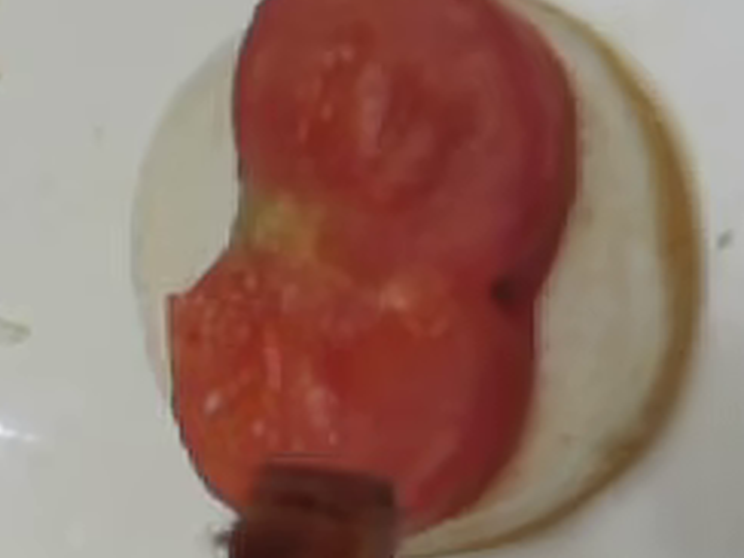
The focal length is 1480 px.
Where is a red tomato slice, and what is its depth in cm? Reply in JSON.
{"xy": [397, 382], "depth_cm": 22.6}
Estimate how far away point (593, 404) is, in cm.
22.6
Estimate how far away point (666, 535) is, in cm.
23.7
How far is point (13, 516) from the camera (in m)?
0.290
